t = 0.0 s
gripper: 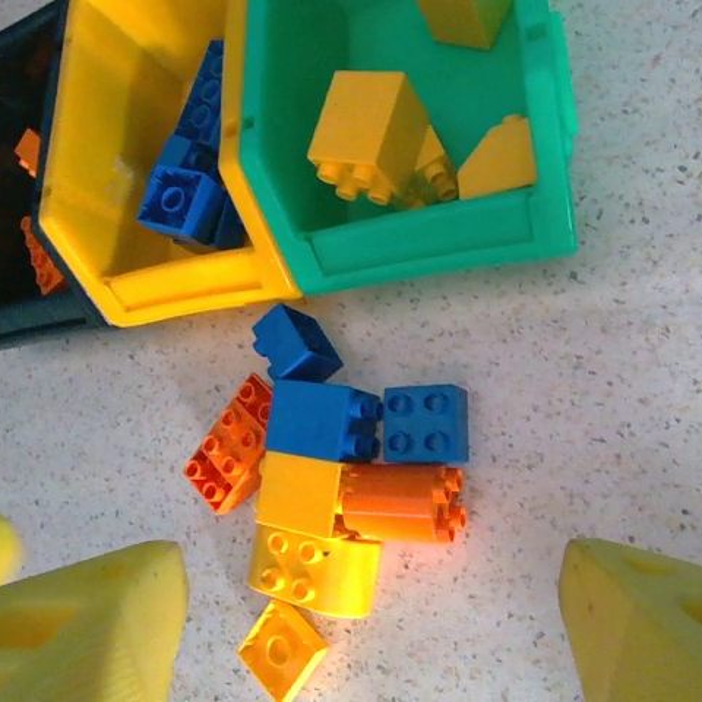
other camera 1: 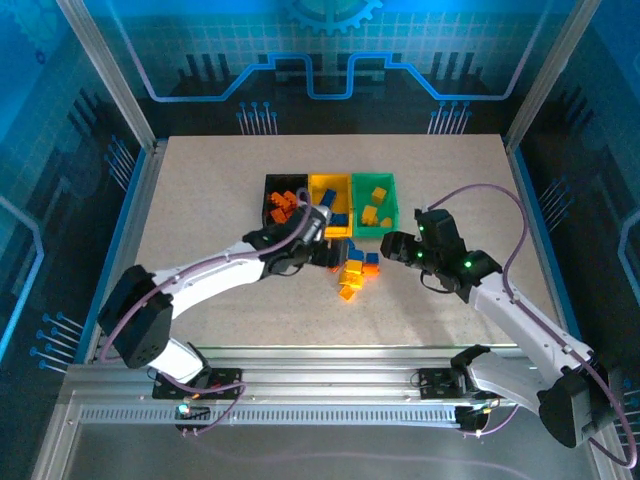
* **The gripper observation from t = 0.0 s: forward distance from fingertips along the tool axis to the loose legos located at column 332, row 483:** 120 millimeters.
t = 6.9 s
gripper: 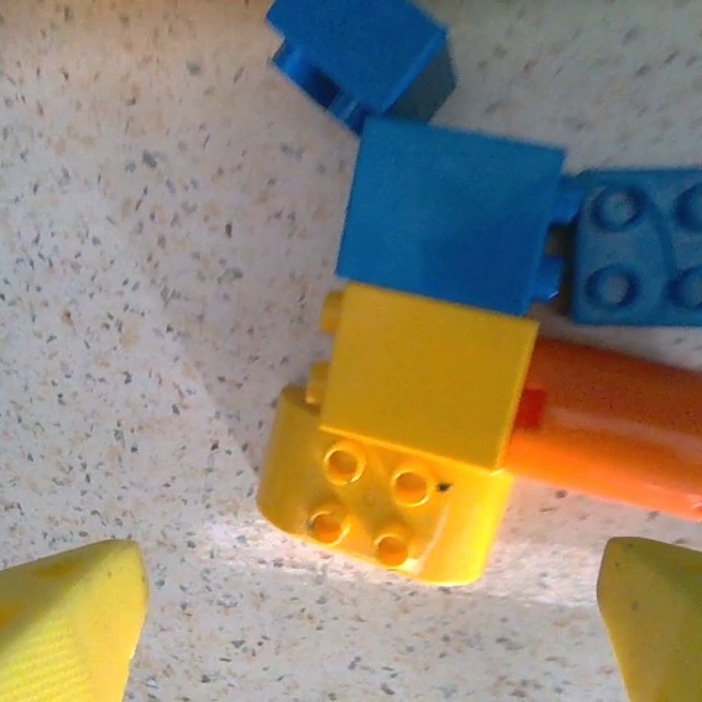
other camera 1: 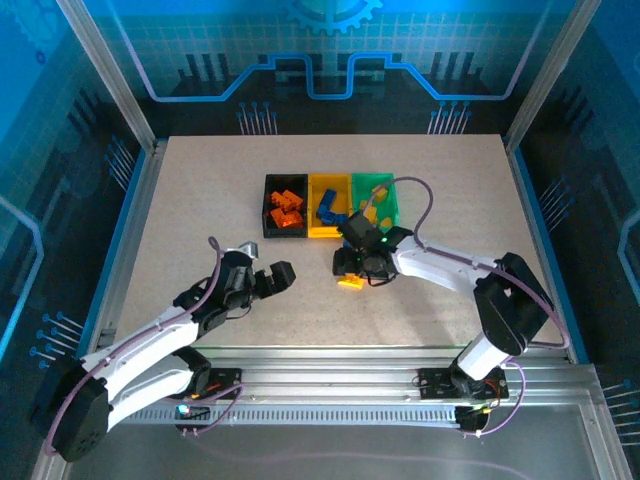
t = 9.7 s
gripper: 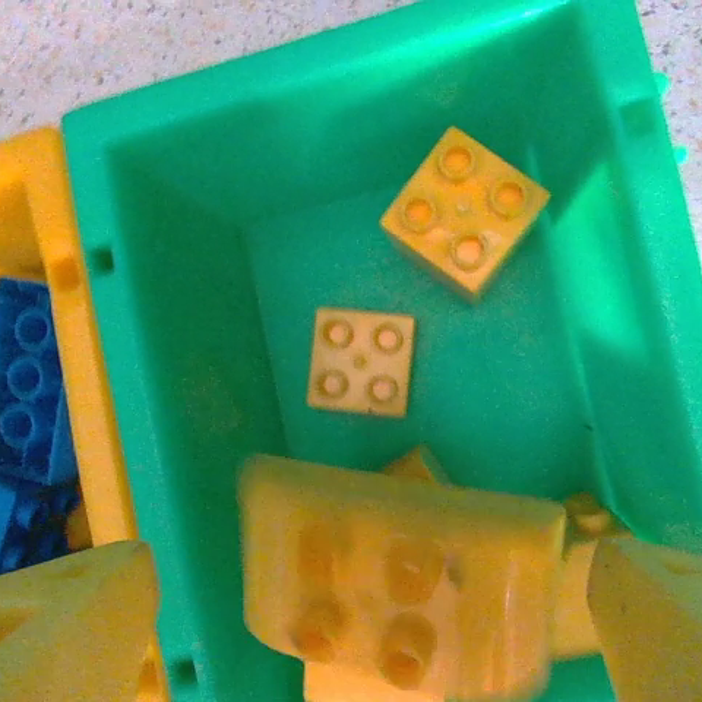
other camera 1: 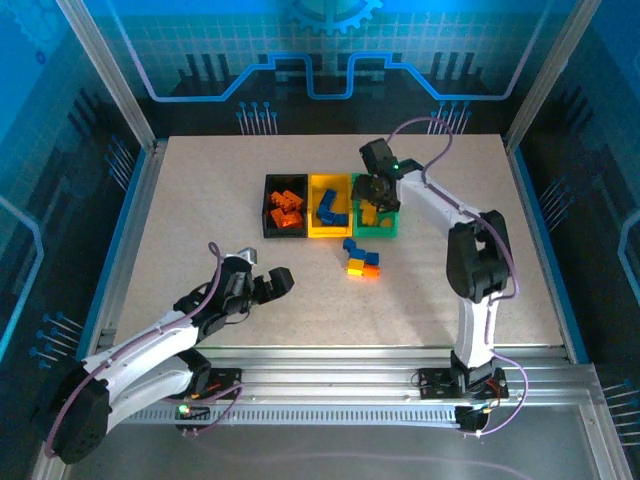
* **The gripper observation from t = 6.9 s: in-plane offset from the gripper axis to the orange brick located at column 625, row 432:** Right 49 millimeters and up 11 millimeters.
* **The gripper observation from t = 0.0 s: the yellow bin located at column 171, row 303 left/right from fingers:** Left 99 millimeters.
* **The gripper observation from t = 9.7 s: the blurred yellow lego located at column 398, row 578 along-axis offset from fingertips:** 6 millimeters.
